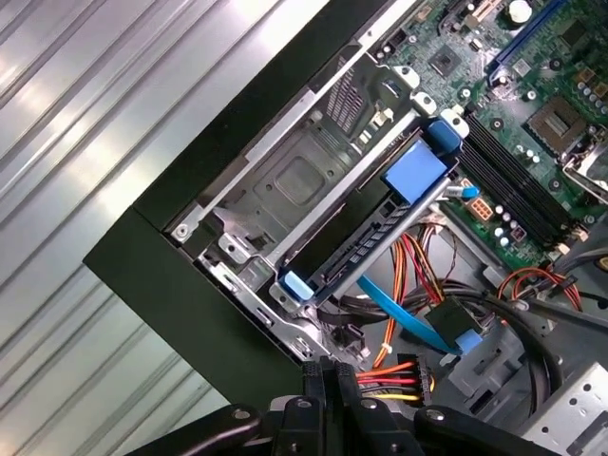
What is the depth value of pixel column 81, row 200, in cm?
Maybe 34.5 cm.
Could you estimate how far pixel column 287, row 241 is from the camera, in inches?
The camera is 7.6 in from pixel column 287, row 241.
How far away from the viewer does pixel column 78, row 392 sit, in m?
Depth: 0.349 m.
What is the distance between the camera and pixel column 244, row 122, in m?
0.171 m or so.
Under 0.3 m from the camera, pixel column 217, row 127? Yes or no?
Yes.
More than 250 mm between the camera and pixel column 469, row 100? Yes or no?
Yes.
